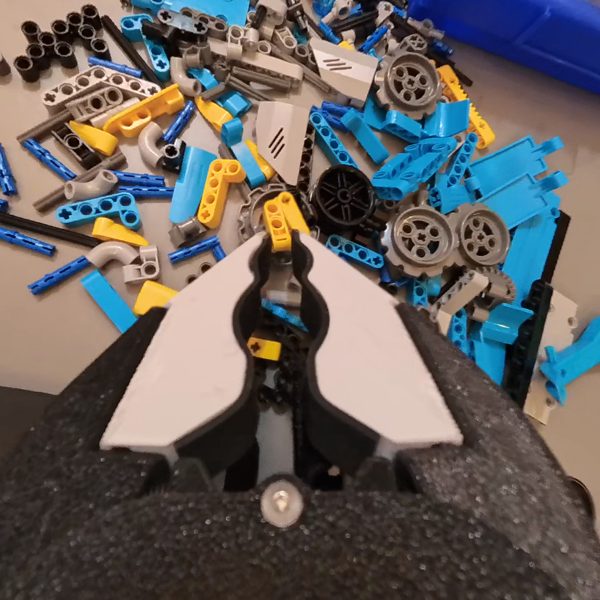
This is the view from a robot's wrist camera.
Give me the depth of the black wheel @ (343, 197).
18 cm
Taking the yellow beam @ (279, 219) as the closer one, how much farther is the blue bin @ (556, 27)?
4 cm
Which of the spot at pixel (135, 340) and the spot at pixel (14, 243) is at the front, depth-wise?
the spot at pixel (135, 340)
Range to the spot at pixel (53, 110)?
15 cm
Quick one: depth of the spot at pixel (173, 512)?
5 cm
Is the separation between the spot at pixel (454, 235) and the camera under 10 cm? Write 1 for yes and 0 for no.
0
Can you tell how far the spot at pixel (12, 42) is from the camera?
15 cm
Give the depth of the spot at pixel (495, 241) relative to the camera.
20 cm
